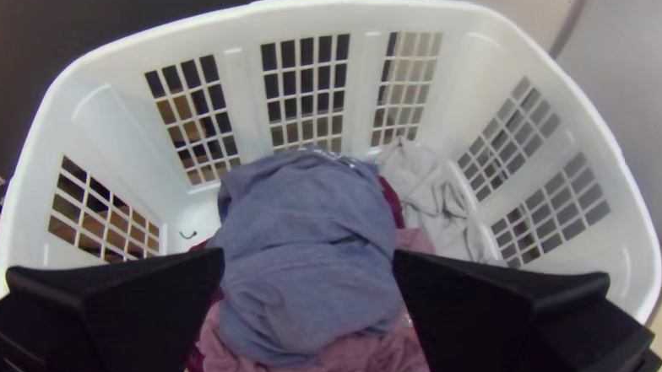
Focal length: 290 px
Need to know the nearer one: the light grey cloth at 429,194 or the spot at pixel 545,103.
the spot at pixel 545,103
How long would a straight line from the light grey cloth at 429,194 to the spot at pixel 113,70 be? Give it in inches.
17.1 inches
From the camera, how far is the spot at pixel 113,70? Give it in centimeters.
20.8 centimeters
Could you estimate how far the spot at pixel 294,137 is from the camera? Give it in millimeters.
384 millimeters
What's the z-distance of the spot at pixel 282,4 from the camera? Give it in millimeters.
228 millimeters
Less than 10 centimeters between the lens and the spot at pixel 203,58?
no
